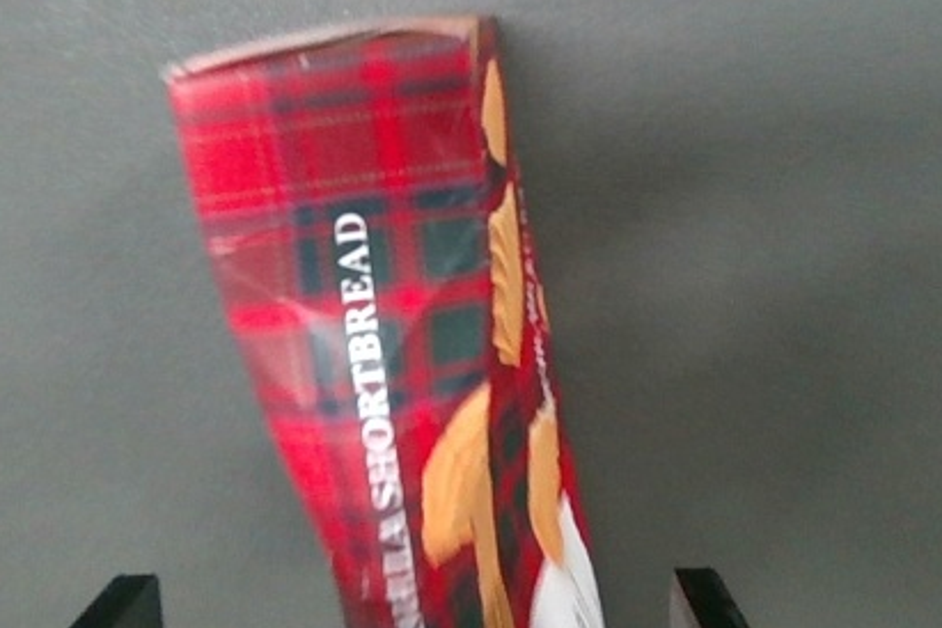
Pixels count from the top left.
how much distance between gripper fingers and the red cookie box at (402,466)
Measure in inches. The fingertips are 1.8 inches from the red cookie box at (402,466).
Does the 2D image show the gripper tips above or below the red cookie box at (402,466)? The gripper tips appear below the red cookie box at (402,466) in the 2D image.
